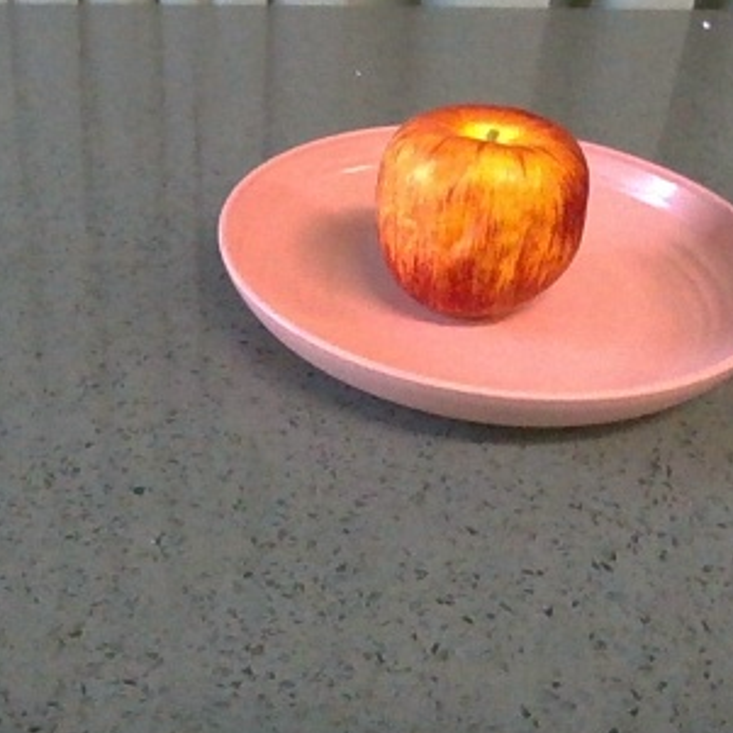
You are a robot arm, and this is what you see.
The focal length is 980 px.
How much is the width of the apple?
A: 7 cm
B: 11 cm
A
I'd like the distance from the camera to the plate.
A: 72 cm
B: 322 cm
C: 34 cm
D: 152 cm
C
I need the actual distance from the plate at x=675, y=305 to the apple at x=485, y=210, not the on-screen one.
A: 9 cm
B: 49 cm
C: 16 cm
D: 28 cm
A
